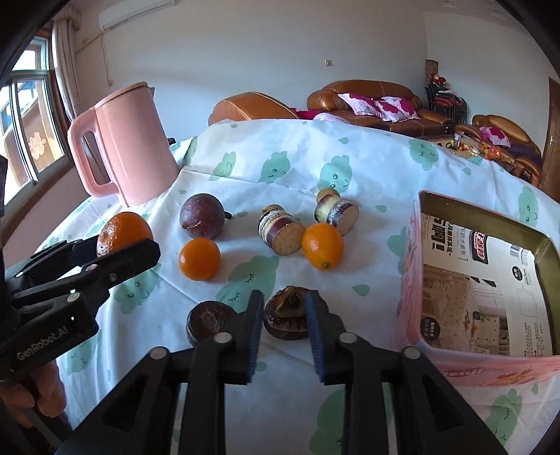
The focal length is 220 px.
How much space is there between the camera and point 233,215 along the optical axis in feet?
0.821

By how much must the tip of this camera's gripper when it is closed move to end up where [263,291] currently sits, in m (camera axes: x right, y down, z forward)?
(-0.016, 0.003, 0.038)

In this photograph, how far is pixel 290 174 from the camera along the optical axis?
0.952ft

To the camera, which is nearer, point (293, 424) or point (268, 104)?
point (293, 424)

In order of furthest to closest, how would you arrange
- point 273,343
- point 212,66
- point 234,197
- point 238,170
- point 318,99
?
point 318,99, point 212,66, point 238,170, point 234,197, point 273,343

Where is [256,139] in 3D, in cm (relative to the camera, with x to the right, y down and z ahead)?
(-4.2, -16.6, 32.4)

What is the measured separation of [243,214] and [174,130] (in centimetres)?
223.6

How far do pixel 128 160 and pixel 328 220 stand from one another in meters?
0.343

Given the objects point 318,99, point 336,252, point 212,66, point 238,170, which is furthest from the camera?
point 318,99

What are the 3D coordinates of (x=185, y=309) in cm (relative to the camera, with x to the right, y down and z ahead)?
(-8.2, 5.7, 16.1)

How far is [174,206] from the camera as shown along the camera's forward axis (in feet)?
0.910

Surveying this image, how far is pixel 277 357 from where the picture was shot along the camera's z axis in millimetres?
126

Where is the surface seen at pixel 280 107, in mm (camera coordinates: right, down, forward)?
(-14, -771, 1075)

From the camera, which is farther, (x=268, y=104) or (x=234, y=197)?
(x=268, y=104)

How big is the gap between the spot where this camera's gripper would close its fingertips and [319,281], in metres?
0.048

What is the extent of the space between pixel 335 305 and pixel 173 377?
120 mm

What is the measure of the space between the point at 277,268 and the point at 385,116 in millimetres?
2498

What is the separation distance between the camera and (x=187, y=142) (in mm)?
423

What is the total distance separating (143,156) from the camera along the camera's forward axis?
0.296 m

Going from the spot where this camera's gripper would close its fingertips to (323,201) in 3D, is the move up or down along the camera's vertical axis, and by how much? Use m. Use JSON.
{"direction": "up", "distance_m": 0.074}

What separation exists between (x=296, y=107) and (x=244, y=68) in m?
0.810

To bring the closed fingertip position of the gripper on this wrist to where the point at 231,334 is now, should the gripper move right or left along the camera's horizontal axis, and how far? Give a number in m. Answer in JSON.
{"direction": "left", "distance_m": 0.023}

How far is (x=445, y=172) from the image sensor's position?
19.4 cm

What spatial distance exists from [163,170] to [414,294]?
40.9 centimetres

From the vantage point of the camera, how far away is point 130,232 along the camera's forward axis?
0.110 m

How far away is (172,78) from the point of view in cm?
147.8

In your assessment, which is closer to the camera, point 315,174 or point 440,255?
point 440,255
